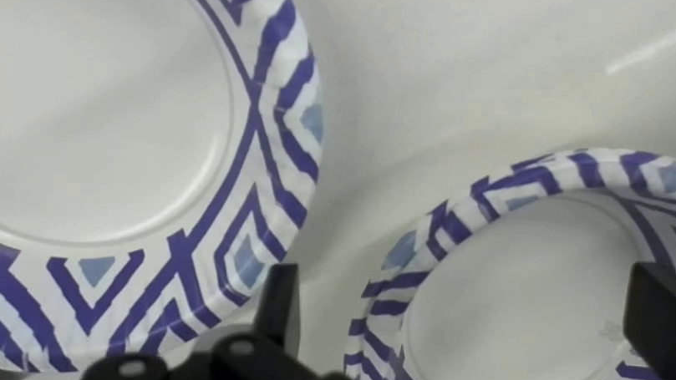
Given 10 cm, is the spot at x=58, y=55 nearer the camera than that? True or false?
false
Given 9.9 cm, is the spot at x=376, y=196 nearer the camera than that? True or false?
false
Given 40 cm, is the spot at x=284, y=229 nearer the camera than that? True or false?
true
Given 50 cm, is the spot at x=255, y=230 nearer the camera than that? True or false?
true
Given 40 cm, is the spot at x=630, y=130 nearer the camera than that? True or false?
true
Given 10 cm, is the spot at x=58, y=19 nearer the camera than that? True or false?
false
